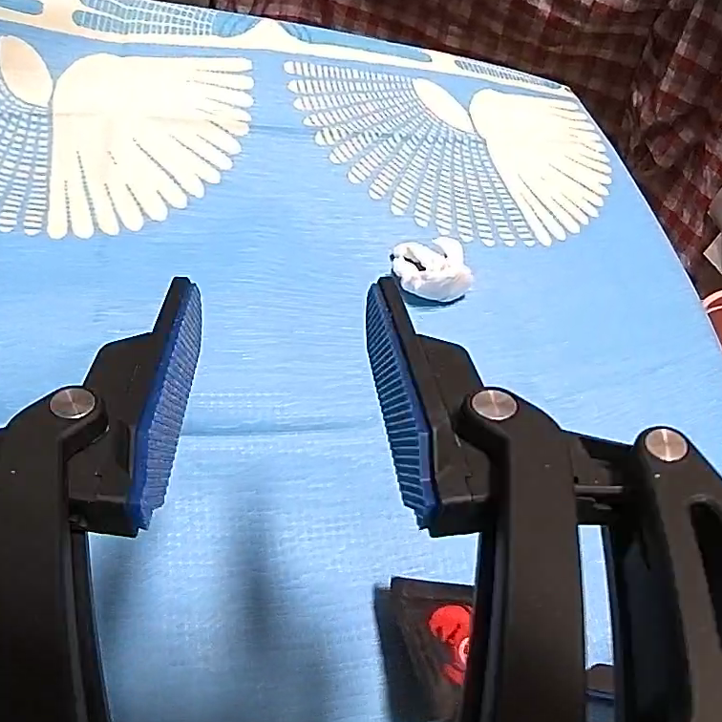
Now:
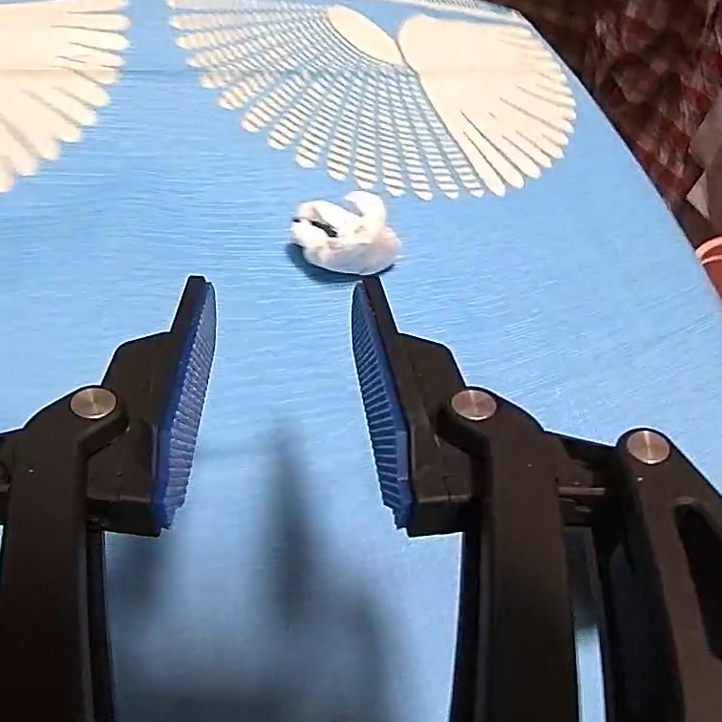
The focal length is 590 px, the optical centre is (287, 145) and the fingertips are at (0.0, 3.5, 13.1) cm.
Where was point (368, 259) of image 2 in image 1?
[450, 289]
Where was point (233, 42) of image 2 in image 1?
[339, 107]
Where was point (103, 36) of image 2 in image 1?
[233, 94]
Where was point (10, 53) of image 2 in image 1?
[155, 102]
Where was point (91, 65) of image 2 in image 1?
[224, 118]
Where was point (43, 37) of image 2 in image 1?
[182, 90]
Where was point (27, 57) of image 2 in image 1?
[170, 107]
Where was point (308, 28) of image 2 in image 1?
[399, 97]
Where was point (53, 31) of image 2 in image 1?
[190, 85]
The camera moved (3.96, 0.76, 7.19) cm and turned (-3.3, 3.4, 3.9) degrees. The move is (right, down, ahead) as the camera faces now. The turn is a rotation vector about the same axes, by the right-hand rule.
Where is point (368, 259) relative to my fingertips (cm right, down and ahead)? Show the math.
Match in image 1: (450, 289)
Lens distortion: too large to triangulate
Depth by eye ~ 24.0 cm
Right of the camera = (x - centre x) * depth / focal length = (368 - 287) * 24.0 / 590 = 3.3 cm
Down from the camera = (y - centre y) * depth / focal length = (259 - 145) * 24.0 / 590 = 4.6 cm
From the fingertips = (right, down, depth) - fingertips = (3.3, 4.6, 24.0) - (0.0, 3.5, 13.1) = (3.3, 1.1, 10.9) cm
Is that point where the fingertips would close? no
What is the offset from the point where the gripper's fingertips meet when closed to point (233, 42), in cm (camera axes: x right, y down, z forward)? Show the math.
Match in image 1: (339, 107)
Lens distortion: small
Without the rotation = (339, 107) rotated by (3.3, -3.4, -3.9) degrees = (300, 71)
Parallax in x = 300 - 233 = 67 px
Pixels from centre = 300 - 287 = 13 px
Depth = (focal length * move right - pixels from centre * move ahead) / parallax = (590 * 3.96 - 13 * 7.19) / 67 = (2336.4 - 93.47) / 67 = 2242.93 / 67 = 33.5 cm
Right of the camera = (x - centre x) * depth / focal length = (233 - 287) * 33.5 / 590 = -3.1 cm
Down from the camera = (y - centre y) * depth / focal length = (42 - 145) * 33.5 / 590 = -5.8 cm
From the fingertips = (right, down, depth) - fingertips = (-3.1, -5.8, 33.5) - (0.0, 3.5, 13.1) = (-3.1, -9.3, 20.4) cm
Is that point where the fingertips would close? no
